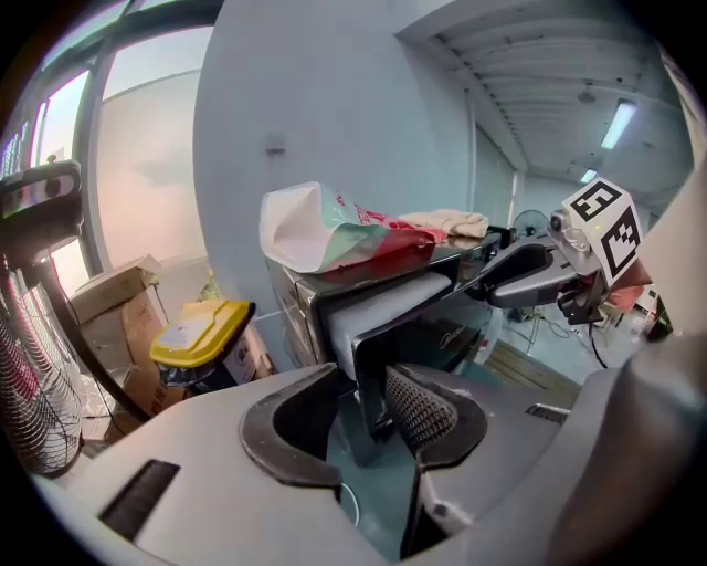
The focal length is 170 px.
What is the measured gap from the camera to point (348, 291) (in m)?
0.123

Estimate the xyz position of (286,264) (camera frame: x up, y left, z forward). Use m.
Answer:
(0.019, 0.073, 0.166)

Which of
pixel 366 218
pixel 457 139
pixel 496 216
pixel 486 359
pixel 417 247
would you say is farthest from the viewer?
pixel 496 216

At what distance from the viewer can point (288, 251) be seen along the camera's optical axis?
0.530 feet

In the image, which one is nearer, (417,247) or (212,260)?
(417,247)

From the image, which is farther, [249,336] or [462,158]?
[462,158]

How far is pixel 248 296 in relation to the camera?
0.752 meters

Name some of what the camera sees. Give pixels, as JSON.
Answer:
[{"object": "drawer", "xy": [386, 315]}, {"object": "yellow-lidded bin", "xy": [199, 337]}]

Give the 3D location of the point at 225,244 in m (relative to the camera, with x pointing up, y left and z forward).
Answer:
(0.170, 0.586, 0.626)

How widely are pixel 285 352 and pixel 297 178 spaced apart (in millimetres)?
877

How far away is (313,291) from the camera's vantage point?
0.123 m

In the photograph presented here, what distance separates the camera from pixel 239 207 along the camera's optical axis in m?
0.609

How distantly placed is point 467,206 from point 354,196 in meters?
1.582

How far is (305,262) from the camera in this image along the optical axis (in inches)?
5.82

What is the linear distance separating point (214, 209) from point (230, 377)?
68.5cm

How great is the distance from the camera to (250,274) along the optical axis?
2.394 ft

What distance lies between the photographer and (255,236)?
27.15 inches

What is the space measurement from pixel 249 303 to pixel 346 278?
73.2 cm
